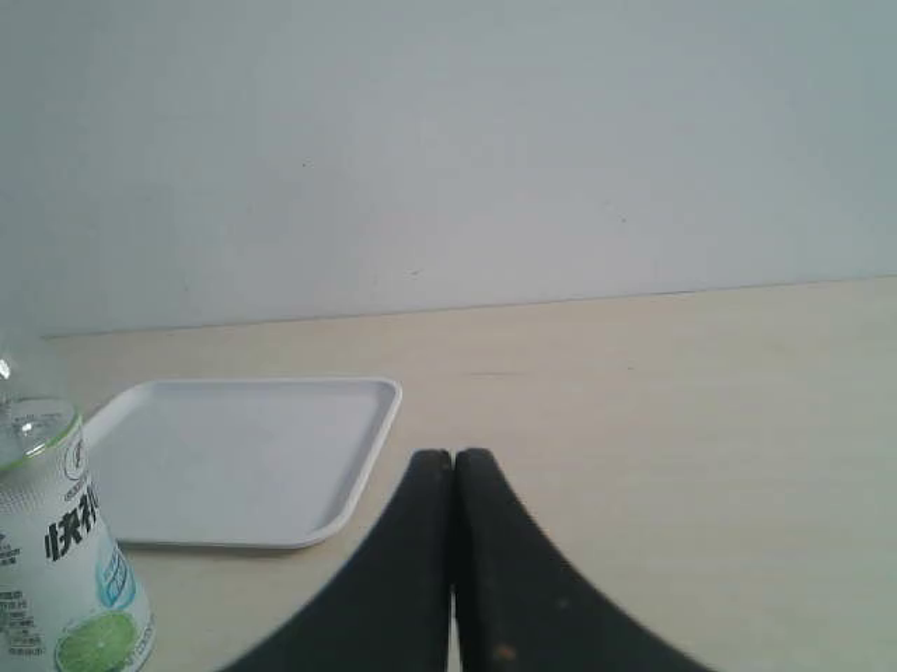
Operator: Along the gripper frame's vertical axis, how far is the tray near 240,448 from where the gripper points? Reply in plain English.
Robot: Move the gripper 20.5 cm down.
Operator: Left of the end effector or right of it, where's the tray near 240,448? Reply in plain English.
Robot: For the tray near 240,448, it's left.
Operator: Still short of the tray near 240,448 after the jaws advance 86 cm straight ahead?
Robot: no
